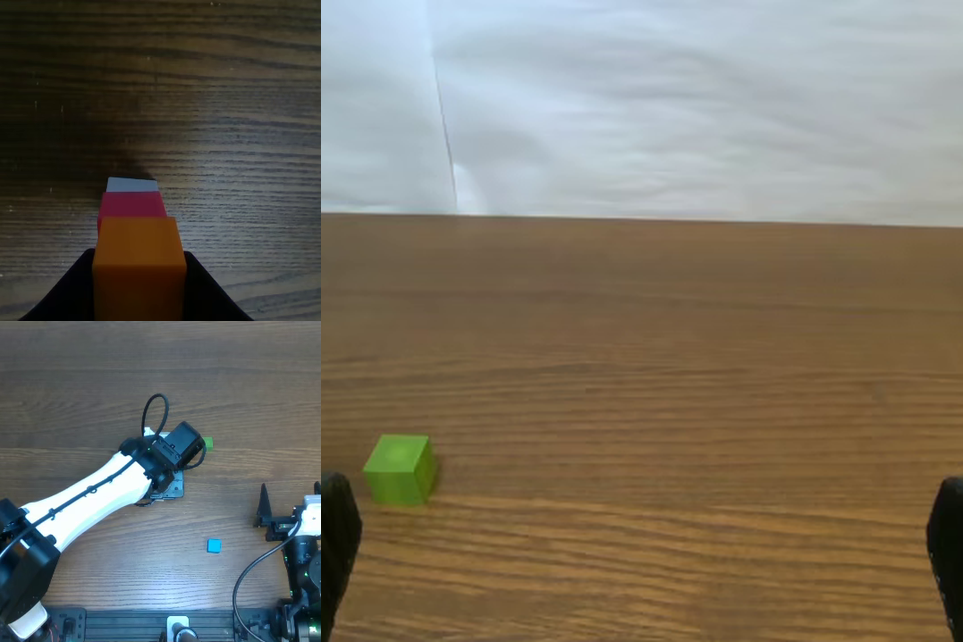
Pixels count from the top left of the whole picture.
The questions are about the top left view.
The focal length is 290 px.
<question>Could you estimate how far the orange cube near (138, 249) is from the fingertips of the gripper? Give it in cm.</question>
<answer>1.8</answer>
